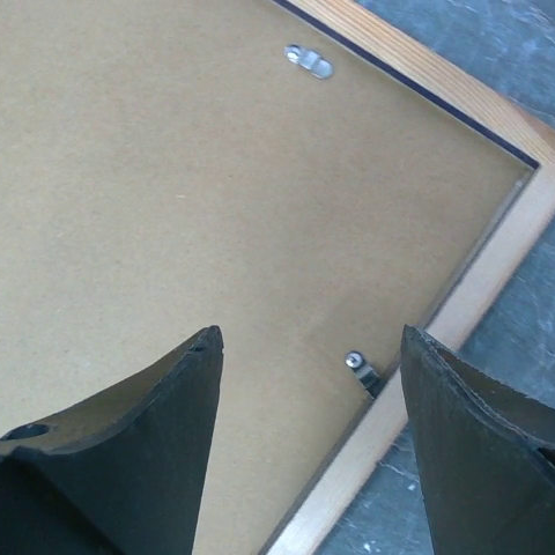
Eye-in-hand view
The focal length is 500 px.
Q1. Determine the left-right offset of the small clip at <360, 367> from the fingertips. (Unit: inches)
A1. 0.8 right

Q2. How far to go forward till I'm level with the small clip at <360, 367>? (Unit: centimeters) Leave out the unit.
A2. 2.4

